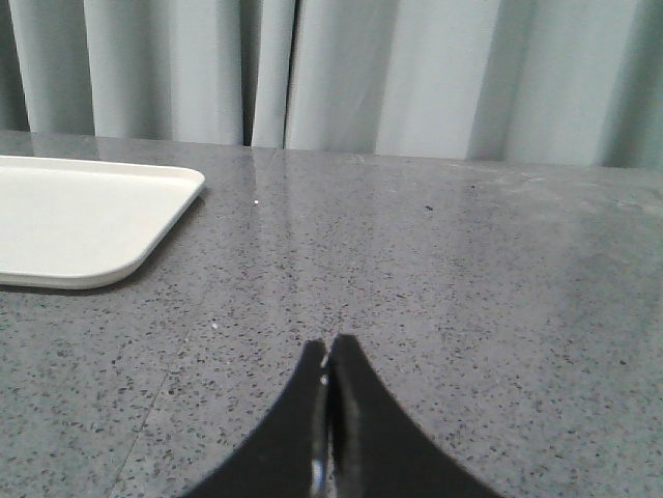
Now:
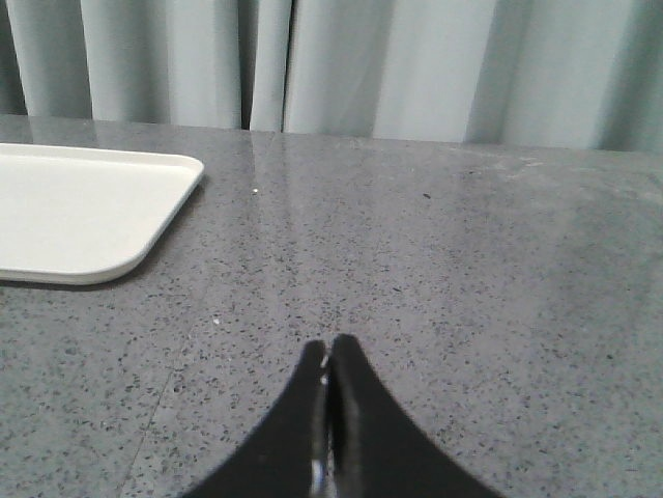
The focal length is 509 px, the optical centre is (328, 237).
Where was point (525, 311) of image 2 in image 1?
[534, 318]
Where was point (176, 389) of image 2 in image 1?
[171, 392]
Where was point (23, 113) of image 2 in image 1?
[25, 129]
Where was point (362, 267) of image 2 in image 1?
[364, 274]
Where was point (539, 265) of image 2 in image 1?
[545, 273]
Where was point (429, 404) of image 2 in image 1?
[436, 408]
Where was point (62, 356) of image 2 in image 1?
[54, 358]
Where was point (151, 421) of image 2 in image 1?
[144, 423]
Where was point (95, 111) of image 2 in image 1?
[98, 127]
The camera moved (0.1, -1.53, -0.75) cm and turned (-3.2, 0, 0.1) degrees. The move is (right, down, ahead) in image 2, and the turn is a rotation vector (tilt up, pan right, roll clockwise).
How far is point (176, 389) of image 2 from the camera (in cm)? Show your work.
Match in image 1: (171, 392)
Lens distortion: small
With the camera's turn undone = (171, 392) rotated by (3.2, 0, -0.1) degrees = (174, 362)
Shift in y = 362 - 389 = -27 px
Pixels from centre = 362 - 237 = 125 px
Depth = (focal length · move down - pixels from centre · move ahead) / shift = (509 · (-1.53) - 125 · (-0.75)) / (-27) = (-778.77 - (-93.75)) / (-27) = -685.02 / (-27) = 25.4 cm
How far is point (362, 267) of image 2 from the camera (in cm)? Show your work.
Match in image 1: (364, 274)
Lens distortion: small
With the camera's turn undone = (364, 274) rotated by (3.2, 0, -0.1) degrees = (364, 245)
Shift in y = 245 - 267 = -22 px
Pixels from centre = 245 - 237 = 8 px
Depth = (focal length · move down - pixels from centre · move ahead) / shift = (509 · (-1.53) - 8 · (-0.75)) / (-22) = (-778.77 - (-6)) / (-22) = -772.77 / (-22) = 35.1 cm
